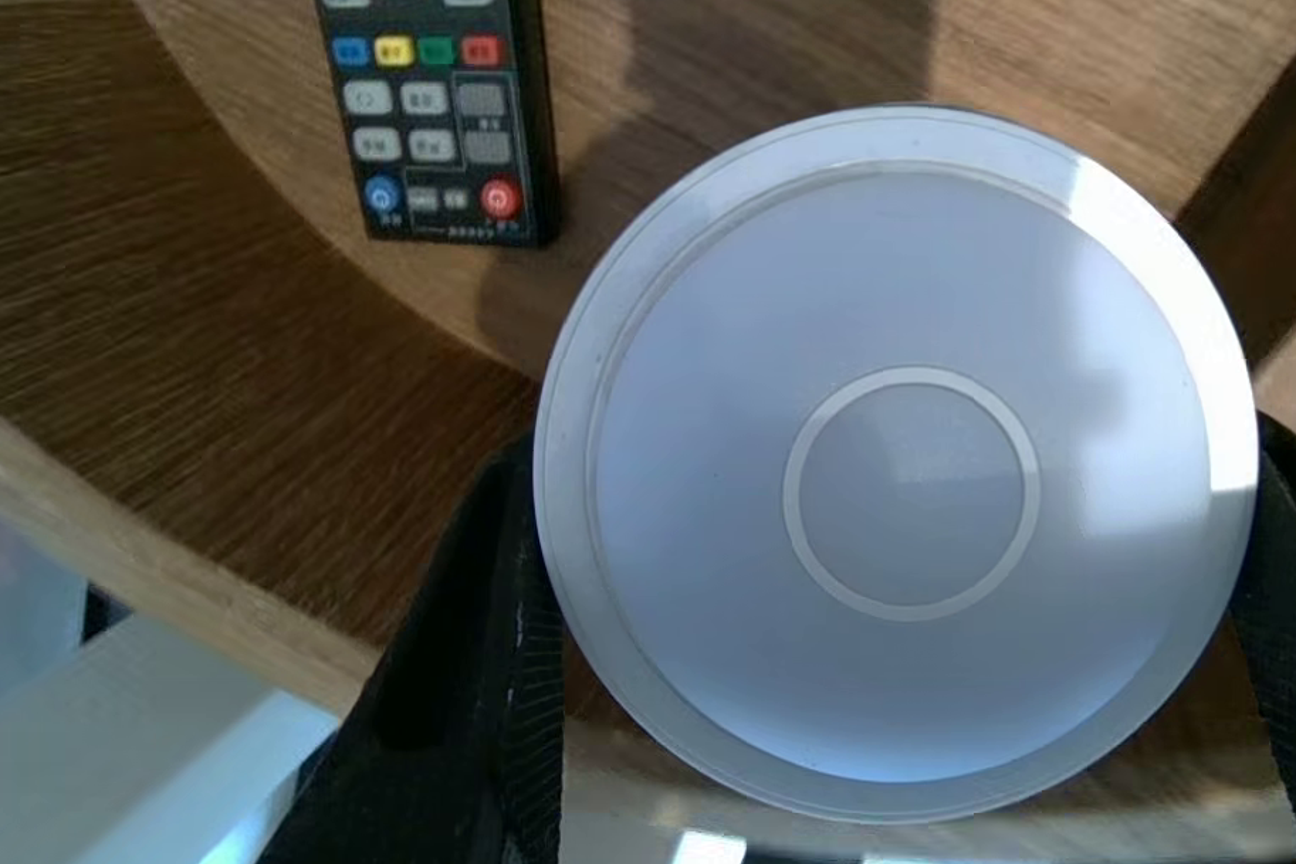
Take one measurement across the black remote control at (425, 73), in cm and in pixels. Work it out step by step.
Actual size ≈ 4.9 cm
Opposite edges: (334, 83), (544, 62)
Size in pixels = √((544 − 334)² + (83 − 62)²) = 211 px
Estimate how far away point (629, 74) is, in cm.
21.1
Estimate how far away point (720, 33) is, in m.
0.20
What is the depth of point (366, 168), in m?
0.22
